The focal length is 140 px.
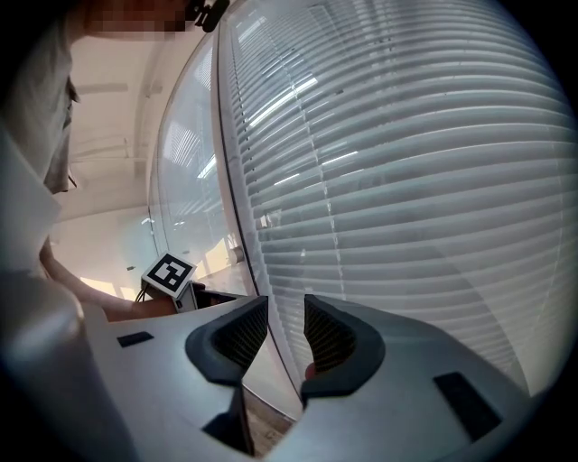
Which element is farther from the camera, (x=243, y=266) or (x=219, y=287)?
(x=219, y=287)

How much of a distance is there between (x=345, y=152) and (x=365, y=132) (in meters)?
0.03

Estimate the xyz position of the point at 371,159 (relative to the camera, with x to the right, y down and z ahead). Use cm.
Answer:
(9.7, -8.1, 13.2)

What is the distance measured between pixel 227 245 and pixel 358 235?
29.7 centimetres

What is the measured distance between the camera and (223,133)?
23.9 cm

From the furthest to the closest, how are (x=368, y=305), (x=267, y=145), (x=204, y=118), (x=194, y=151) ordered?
1. (x=194, y=151)
2. (x=204, y=118)
3. (x=267, y=145)
4. (x=368, y=305)

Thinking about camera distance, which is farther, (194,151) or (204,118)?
(194,151)

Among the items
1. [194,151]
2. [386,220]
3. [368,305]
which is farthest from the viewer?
[194,151]

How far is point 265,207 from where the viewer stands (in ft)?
0.77

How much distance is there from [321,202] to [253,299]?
141 mm

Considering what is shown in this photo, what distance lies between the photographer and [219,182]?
9.84 inches

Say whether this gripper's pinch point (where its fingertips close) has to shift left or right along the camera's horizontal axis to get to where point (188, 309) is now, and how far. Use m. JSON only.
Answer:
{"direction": "left", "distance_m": 0.137}

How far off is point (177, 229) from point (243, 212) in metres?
0.62

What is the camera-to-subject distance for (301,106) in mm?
162

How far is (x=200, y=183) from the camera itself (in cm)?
36.3

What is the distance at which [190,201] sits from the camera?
43.7cm

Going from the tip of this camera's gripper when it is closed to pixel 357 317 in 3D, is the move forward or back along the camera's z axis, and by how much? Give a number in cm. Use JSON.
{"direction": "back", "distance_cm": 4.2}

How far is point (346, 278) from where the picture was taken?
0.573 ft

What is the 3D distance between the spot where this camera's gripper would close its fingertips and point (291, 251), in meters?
0.12

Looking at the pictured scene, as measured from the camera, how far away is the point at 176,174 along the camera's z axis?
0.51 metres

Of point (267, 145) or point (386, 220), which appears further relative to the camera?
point (267, 145)

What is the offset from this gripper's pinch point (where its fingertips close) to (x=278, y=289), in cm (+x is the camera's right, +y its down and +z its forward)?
(-0.9, 6.4, 14.6)

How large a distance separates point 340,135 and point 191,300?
1.004 feet

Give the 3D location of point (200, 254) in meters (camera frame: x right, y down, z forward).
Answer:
(-0.328, 0.097, 0.462)

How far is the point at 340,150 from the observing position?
0.15 metres

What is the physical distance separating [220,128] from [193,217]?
1.085 ft

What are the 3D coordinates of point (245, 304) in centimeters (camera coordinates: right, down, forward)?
(-2.9, 5.3, 8.8)
